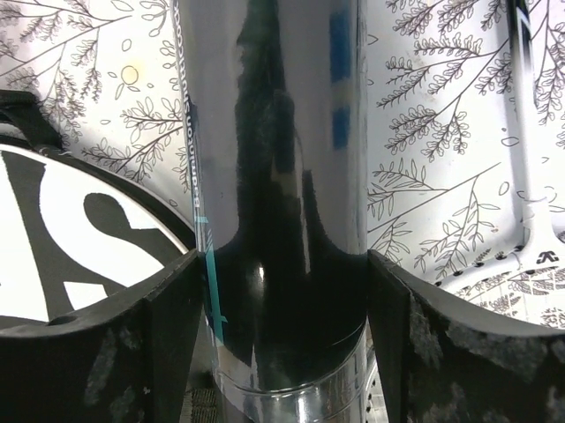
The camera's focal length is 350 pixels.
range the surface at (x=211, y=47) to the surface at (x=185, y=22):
1.3 cm
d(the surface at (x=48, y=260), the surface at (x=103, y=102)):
9.0 cm
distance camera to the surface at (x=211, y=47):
9.6 cm
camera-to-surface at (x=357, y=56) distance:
10.7 cm
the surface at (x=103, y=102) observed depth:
17.5 cm
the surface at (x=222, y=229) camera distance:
10.8 cm
